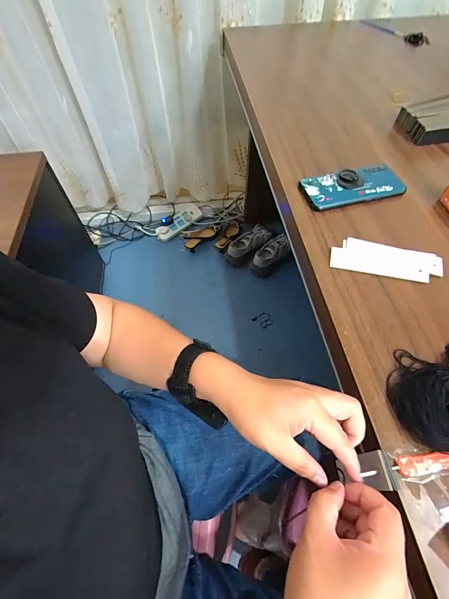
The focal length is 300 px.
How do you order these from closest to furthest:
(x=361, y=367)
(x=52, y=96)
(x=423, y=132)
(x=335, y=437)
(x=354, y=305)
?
(x=335, y=437), (x=361, y=367), (x=354, y=305), (x=423, y=132), (x=52, y=96)

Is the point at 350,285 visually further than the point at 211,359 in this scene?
Yes

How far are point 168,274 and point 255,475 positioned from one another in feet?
3.58

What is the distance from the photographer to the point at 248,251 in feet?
4.25

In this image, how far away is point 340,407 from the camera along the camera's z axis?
268mm

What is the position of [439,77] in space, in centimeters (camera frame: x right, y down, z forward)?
(60.1, -62.0, 82.3)

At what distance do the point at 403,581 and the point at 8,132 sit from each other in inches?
52.84

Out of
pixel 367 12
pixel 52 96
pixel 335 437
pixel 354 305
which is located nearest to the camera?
pixel 335 437

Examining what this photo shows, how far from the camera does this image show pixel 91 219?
4.630ft

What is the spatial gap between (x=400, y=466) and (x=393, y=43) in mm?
1080

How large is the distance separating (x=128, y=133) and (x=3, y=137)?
1.309 feet

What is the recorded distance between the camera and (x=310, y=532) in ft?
0.72

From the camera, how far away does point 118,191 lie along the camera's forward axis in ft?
3.97

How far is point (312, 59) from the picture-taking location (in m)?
0.99

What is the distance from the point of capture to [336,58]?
94.5cm

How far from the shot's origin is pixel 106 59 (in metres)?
0.86

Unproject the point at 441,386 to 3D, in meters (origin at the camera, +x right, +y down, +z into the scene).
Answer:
(0.208, 0.083, 0.284)

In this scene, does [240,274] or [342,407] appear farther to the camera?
[240,274]

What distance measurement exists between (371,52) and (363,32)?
56 mm

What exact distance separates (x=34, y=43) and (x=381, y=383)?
4.031ft

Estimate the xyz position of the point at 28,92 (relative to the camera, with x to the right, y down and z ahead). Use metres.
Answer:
(-0.650, -0.689, 0.980)

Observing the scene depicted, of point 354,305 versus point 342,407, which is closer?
point 342,407

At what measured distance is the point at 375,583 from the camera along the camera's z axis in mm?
186
